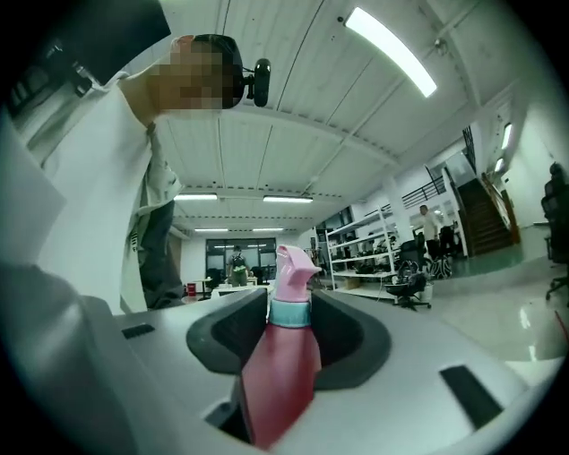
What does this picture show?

A fisheye view from a gripper shows a pink spray bottle between its dark jaws, with a person wearing a head-mounted device close by in a large indoor workspace.

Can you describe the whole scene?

The view is a wide, circular fisheye shot of a bright indoor workspace with a white ceiling and long strip lights. A pink spray bottle sits between dark gripper jaws in the foreground, and a person in a light-coloured top with headgear leans in on the left. Behind them are white shelves, office chairs, other people and a staircase on the right.

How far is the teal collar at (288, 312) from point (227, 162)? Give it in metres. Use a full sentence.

distance from the teal collar at (288, 312) to point (227, 162) is roughly 2.68 metres

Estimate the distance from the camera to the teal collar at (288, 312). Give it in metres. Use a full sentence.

Along the camera's viewing axis, the teal collar at (288, 312) is 0.09 metres out.

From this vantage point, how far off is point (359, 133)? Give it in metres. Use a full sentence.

The distance from the camera to point (359, 133) comes out to 1.75 metres.

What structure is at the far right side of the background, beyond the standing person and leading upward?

It is a staircase.

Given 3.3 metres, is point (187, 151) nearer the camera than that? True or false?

True.

